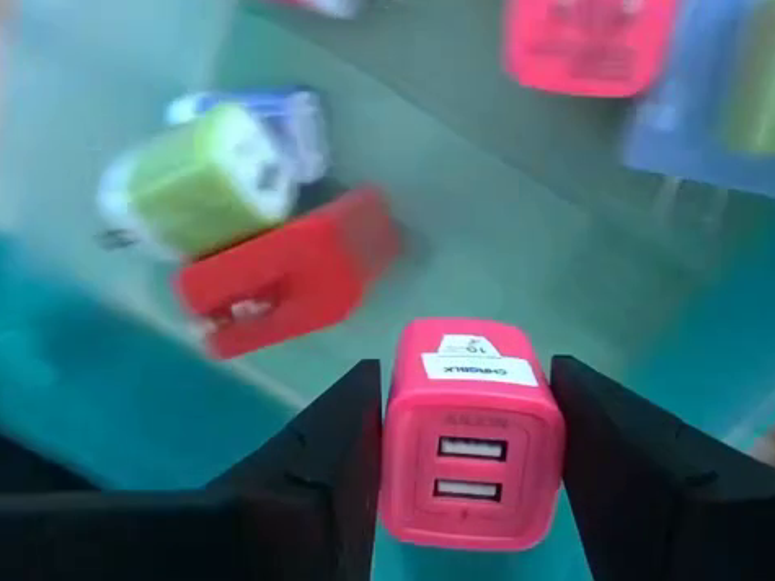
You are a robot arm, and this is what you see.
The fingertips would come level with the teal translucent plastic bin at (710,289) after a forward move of 3.0 inches.
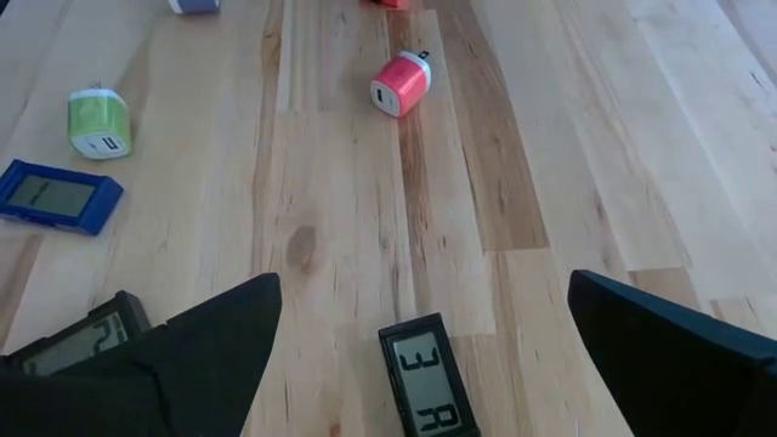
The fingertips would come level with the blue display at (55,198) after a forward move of 5.0 inches.
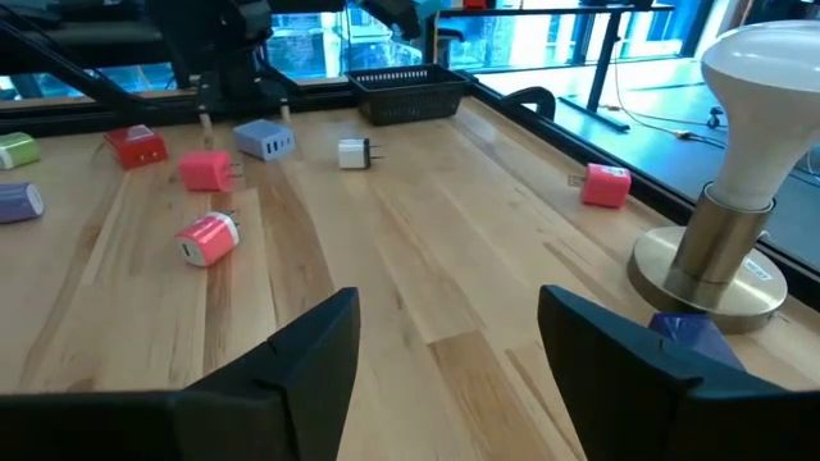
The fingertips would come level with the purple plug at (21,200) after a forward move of 9.7 inches.
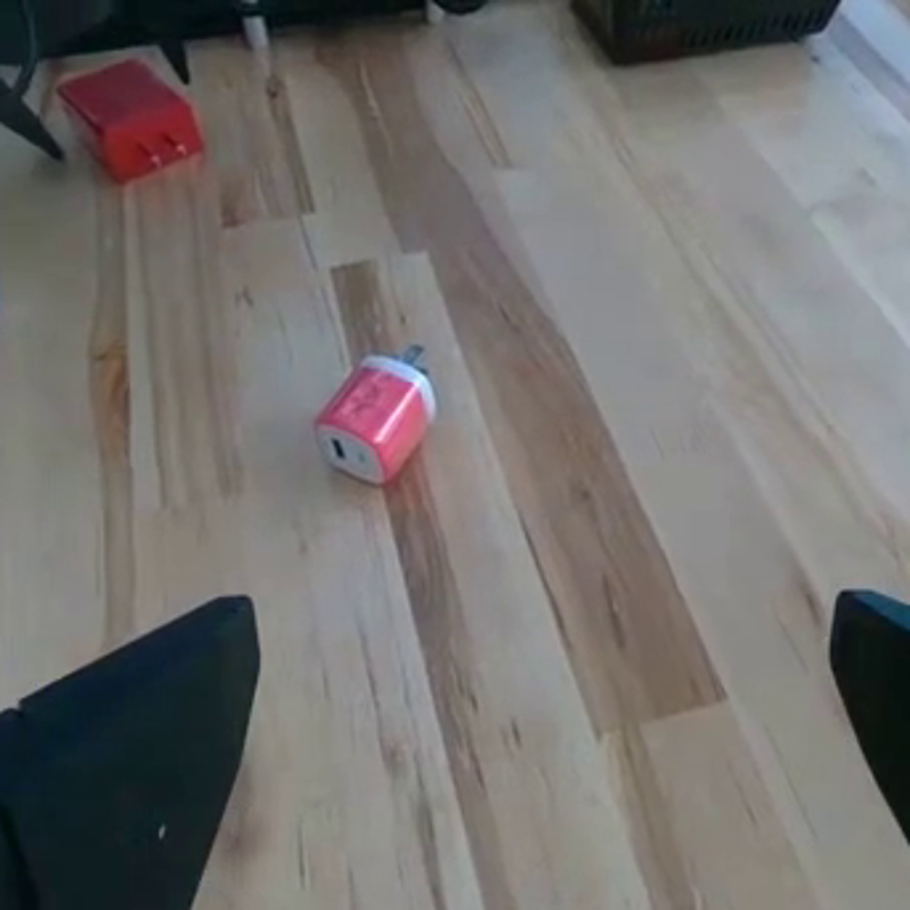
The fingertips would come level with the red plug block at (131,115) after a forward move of 13.5 inches.
